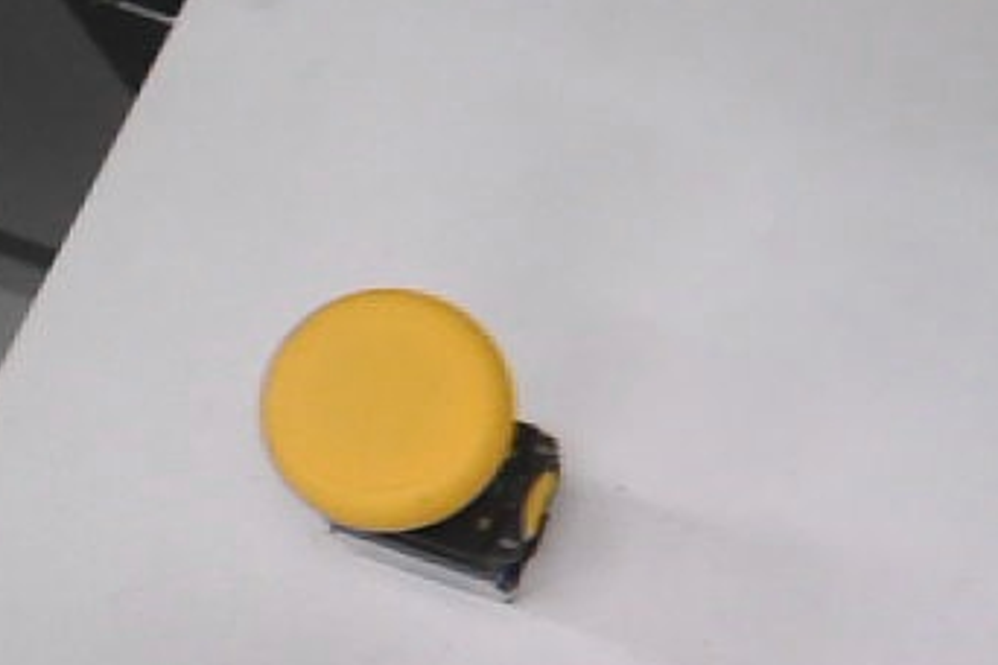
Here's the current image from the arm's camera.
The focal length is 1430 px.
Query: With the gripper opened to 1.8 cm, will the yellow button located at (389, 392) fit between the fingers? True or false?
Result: False
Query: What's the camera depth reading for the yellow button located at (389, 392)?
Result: 21.3 cm
